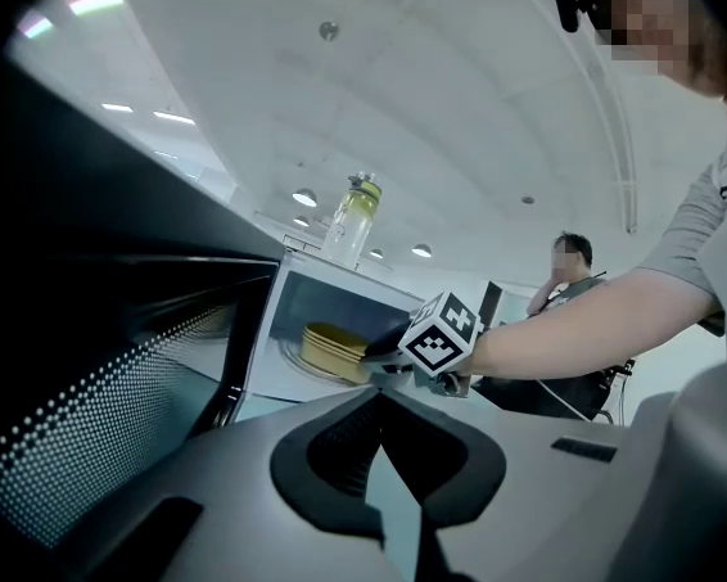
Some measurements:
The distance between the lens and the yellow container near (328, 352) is 1.2 feet.
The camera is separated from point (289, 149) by 11.7 feet.
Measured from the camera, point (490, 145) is 7.1 feet away.
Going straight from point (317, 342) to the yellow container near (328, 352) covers 0.1 feet.
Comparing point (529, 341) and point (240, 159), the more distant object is point (240, 159).
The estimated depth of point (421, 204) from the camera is 14.3 feet.
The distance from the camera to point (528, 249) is 11.2 feet.
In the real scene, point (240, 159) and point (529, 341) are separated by 14.6 feet, point to point.
